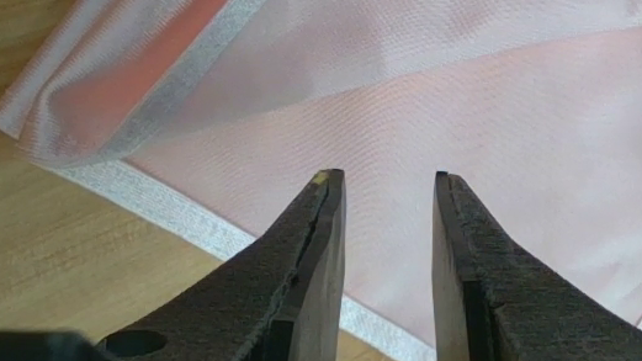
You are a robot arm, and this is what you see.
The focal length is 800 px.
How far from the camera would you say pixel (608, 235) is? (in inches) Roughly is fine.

11 in.

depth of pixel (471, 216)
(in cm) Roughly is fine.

12 cm.

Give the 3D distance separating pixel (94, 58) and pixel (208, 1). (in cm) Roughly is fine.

3 cm.

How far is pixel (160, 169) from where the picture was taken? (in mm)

182 mm.

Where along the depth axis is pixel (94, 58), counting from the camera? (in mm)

165 mm.

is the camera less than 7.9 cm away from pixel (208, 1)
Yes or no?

No.

